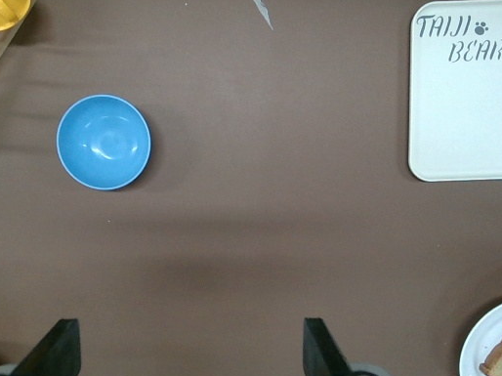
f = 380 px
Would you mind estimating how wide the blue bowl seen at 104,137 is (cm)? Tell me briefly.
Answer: The estimated width of the blue bowl seen at 104,137 is 13.3 cm.
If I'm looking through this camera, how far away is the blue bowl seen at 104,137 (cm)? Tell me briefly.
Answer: The blue bowl seen at 104,137 is at a depth of 57.5 cm.
